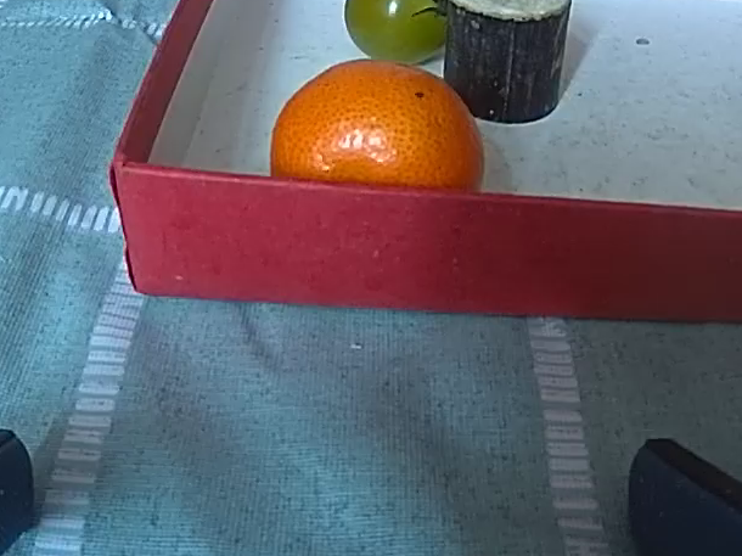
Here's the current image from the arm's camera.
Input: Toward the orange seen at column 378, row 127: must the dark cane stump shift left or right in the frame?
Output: Left.
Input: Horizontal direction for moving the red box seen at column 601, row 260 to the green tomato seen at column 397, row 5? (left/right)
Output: Left.
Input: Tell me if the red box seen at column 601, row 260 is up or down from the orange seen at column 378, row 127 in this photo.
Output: Down.
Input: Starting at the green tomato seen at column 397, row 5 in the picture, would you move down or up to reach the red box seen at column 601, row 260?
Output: Down.
